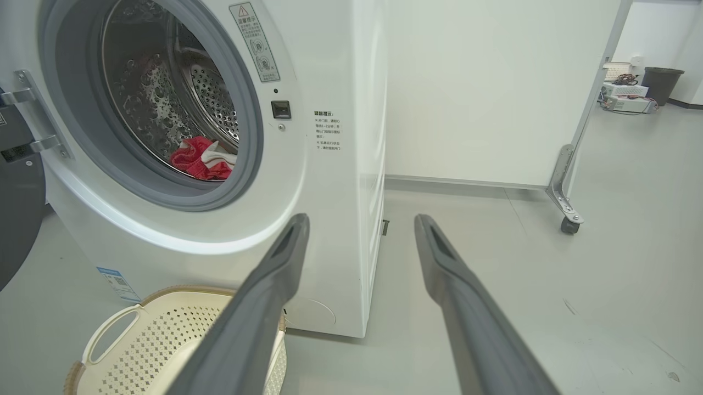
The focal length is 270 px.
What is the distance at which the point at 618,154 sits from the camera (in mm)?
1245

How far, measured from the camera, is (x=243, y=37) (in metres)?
0.275

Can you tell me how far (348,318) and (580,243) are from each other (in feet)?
2.373

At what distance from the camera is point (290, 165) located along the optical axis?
1.134ft

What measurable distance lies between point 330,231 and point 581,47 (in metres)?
0.810

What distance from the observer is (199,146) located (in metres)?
0.480

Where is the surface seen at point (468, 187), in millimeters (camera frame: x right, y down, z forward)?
(459, -116, 1039)

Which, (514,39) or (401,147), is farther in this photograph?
(401,147)

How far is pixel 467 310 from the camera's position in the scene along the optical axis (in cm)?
7.1

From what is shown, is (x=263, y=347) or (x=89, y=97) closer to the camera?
(x=263, y=347)

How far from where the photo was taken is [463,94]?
0.764m

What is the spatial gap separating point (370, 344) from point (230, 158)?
1.428ft

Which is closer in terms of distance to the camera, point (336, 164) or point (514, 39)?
point (336, 164)

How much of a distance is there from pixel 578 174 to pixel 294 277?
1413mm

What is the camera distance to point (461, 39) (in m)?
0.689

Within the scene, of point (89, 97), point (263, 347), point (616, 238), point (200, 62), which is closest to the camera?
point (263, 347)

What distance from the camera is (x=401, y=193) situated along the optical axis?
1.025 meters

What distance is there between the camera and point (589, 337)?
516mm

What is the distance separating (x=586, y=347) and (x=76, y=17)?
0.956m

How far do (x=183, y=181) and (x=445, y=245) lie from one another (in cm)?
48.7

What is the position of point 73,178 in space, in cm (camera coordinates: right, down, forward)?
(-45.8, -6.5, 42.5)

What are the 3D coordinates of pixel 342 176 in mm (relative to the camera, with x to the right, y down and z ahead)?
(-9, -50, 326)

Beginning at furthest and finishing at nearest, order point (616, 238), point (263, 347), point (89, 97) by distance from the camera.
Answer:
point (616, 238)
point (89, 97)
point (263, 347)
